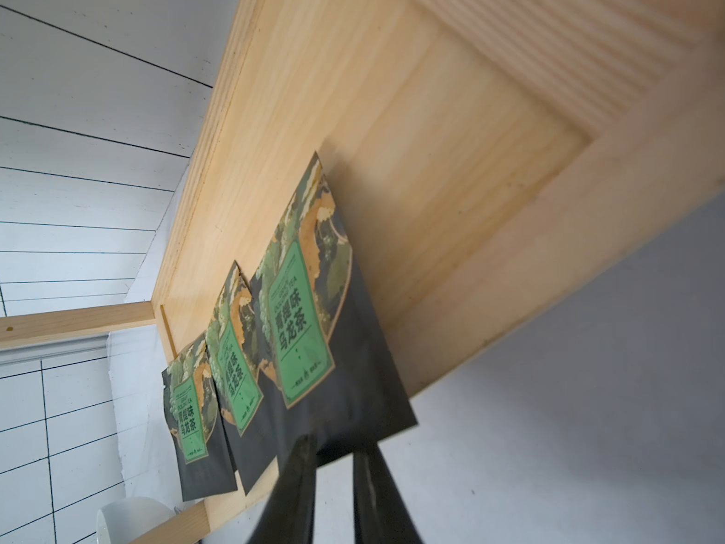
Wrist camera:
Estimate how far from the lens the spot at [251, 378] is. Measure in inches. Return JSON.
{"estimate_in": 5.9}

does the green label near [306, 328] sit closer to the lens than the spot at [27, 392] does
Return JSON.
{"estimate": true}

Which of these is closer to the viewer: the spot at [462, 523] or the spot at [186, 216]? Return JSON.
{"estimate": "spot at [462, 523]"}

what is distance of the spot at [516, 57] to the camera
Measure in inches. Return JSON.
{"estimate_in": 2.8}

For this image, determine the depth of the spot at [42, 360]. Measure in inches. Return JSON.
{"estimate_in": 20.9}

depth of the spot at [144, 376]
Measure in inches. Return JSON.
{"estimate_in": 15.3}

